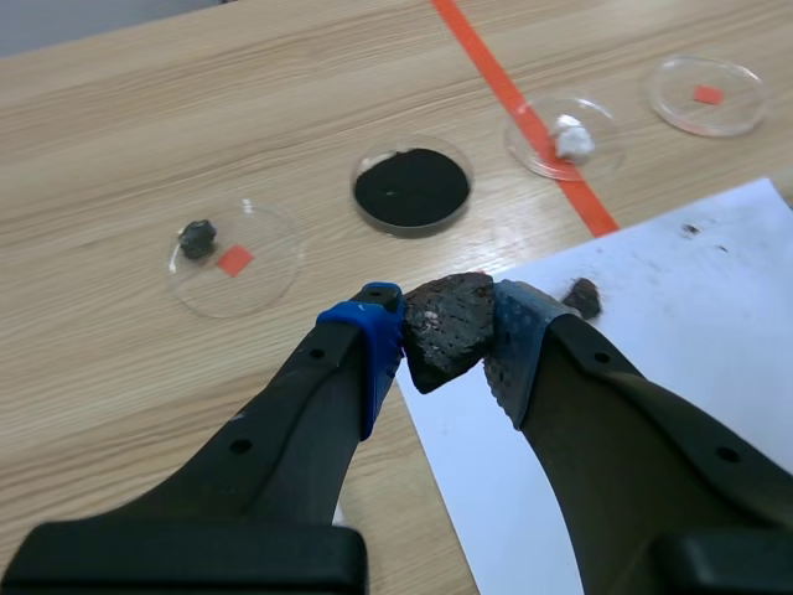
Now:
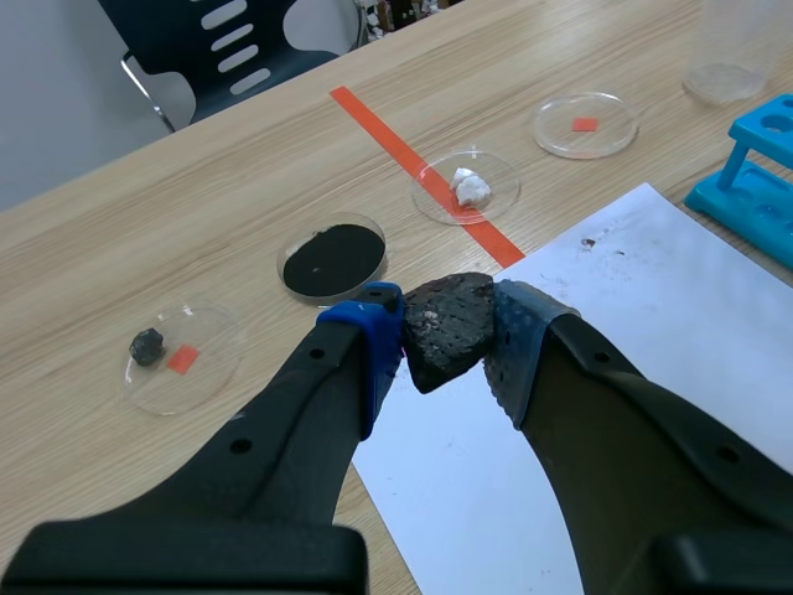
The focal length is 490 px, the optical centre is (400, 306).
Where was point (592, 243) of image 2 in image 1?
[694, 231]
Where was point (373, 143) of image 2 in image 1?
[469, 63]
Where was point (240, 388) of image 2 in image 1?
[295, 305]
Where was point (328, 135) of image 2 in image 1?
[420, 43]
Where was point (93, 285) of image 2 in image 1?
[141, 157]
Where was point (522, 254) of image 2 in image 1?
[617, 227]
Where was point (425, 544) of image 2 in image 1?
[473, 508]
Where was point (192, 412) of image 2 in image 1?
[240, 319]
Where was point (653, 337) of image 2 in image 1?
[742, 347]
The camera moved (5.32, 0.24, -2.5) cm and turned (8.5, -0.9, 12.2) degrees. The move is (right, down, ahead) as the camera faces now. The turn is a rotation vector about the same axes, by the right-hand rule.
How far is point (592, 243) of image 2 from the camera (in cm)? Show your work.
Same point in image 1: (694, 231)
Lens distortion: small
Corrected for the turn = (694, 231) rotated by (-8.5, 0.9, -12.2) degrees = (684, 243)
Parallax in x = 684 - 592 = 92 px
Pixels from centre = 684 - 400 = 284 px
Depth = (focal length · move right - pixels from centre · move ahead) / parallax = (490 · 5.32 - 284 · (-2.5)) / 92 = (2606.8 - (-710)) / 92 = 3316.8 / 92 = 36.1 cm
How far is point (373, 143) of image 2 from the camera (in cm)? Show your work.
Same point in image 1: (469, 63)
Lens distortion: small
Corrected for the turn = (469, 63) rotated by (-8.5, 0.9, -12.2) degrees = (430, 138)
Parallax in x = 430 - 373 = 57 px
Pixels from centre = 430 - 400 = 30 px
Depth = (focal length · move right - pixels from centre · move ahead) / parallax = (490 · 5.32 - 30 · (-2.5)) / 57 = (2606.8 - (-75)) / 57 = 2681.8 / 57 = 47.0 cm
